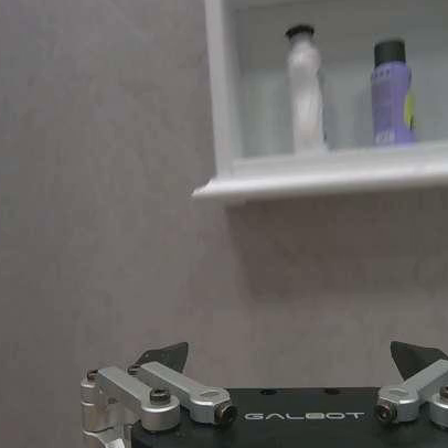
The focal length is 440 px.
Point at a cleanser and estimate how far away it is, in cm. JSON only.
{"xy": [307, 88], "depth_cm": 47.6}
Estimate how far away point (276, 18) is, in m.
0.543
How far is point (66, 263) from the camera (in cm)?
60.6
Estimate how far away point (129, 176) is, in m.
0.585
